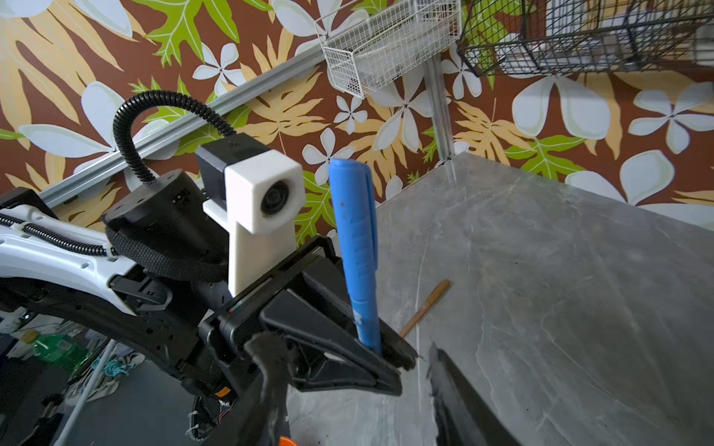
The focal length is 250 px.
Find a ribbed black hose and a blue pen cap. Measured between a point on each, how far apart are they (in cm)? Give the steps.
Ribbed black hose: pixel (73, 243), depth ~ 26.5 cm
Blue pen cap: pixel (350, 174), depth ~ 8.2 cm
Offset in the image plane ~ 30.0 cm
Depth offset = 26.5 - 8.2 = 18.3 cm
Distance = sqrt(offset in the image plane**2 + depth offset**2) = sqrt(30.0**2 + 18.3**2) = 35.1 cm
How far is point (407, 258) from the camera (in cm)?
57.4
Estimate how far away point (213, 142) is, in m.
0.13
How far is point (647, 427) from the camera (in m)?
0.27
